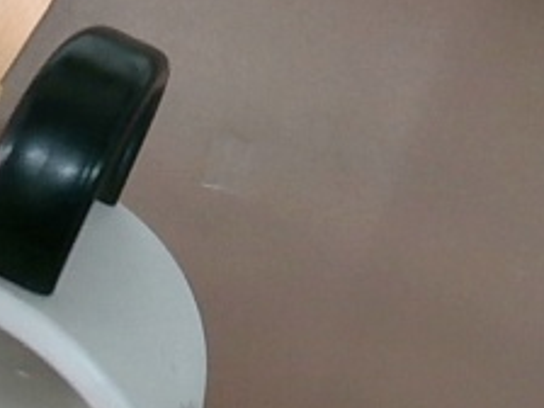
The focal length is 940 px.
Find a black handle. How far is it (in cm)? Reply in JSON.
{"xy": [69, 144], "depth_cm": 12.7}
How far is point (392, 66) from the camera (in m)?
0.531
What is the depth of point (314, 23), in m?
0.522
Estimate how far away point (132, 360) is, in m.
0.136
